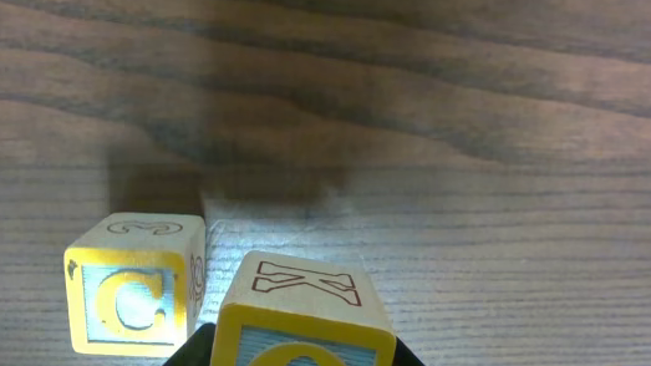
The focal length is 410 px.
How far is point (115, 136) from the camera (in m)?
0.121
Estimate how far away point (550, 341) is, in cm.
14.5
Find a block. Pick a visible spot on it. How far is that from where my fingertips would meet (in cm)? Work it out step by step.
Where the fingertips would meet: at (282, 346), depth: about 9.5 cm
Block: at (304, 335), depth: about 6.9 cm
Ahead = object depth - fingertip depth = 6.9 - 9.5 = -2.6 cm
Right of the fingertips: about 0.4 cm
Down from the fingertips: about -1.1 cm
Straight-line distance = sqrt(ahead^2 + right^2 + down^2) = sqrt((-2.6)^2 + 0.4^2 + (-1.1)^2) = 2.9 cm
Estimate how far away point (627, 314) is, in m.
0.144
